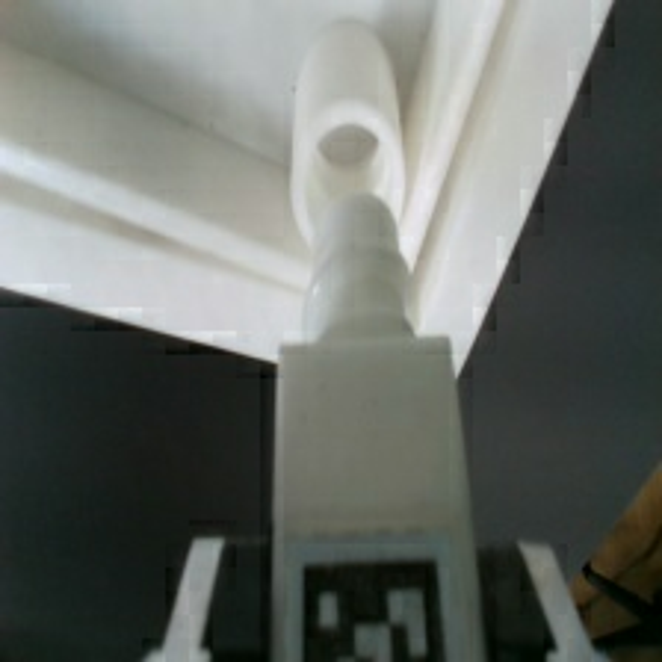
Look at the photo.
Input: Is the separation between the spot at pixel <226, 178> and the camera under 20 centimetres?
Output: yes
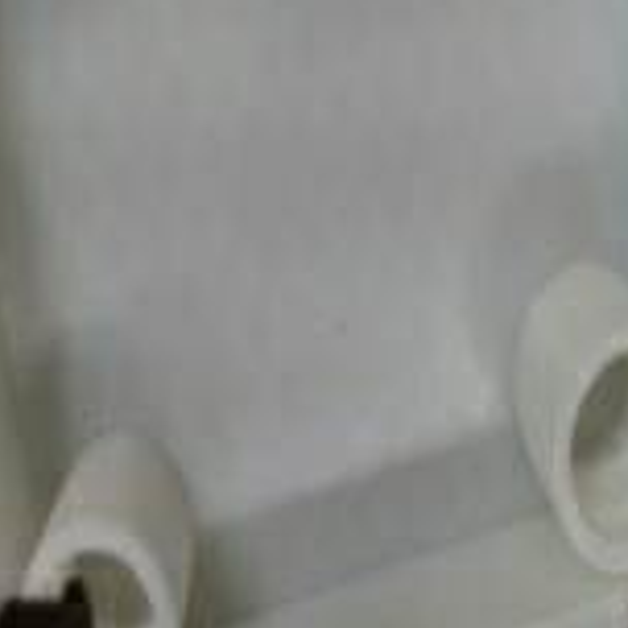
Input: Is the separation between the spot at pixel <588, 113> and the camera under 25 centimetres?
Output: yes
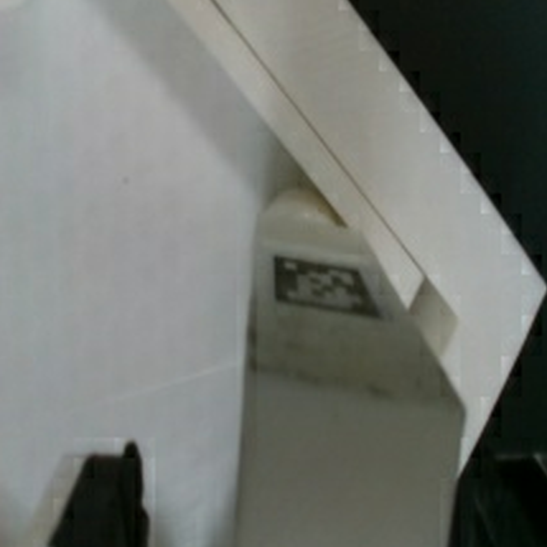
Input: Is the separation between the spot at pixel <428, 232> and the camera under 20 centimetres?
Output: yes
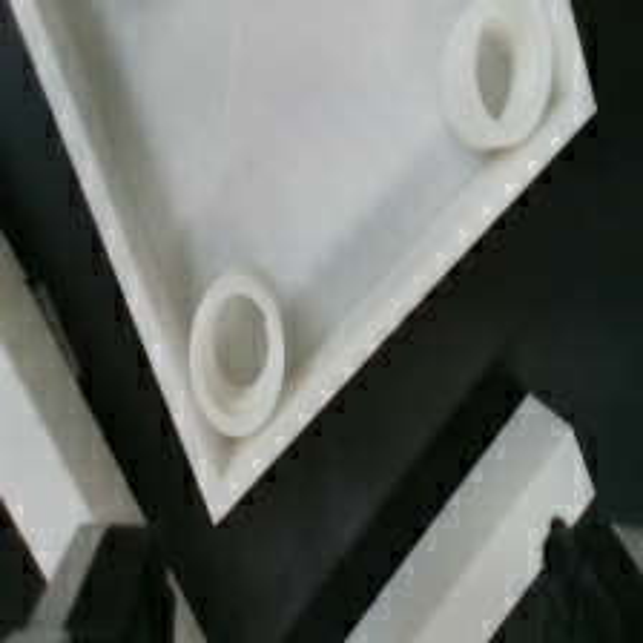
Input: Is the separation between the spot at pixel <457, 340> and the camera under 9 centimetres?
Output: no
